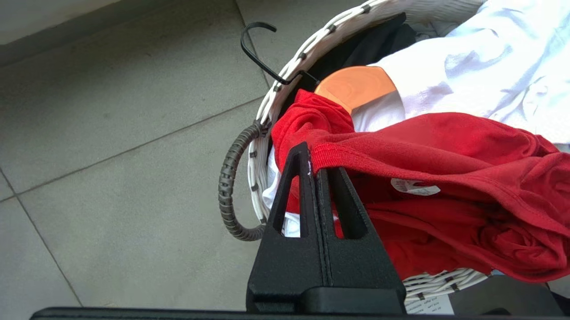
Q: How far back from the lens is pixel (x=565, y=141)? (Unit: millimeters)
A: 289 millimeters
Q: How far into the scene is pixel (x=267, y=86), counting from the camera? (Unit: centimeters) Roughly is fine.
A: 64 centimeters
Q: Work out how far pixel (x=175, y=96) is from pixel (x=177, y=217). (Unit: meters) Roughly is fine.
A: 0.27 meters
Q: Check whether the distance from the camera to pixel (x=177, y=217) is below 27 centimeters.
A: No
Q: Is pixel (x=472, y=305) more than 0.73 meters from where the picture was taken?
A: No
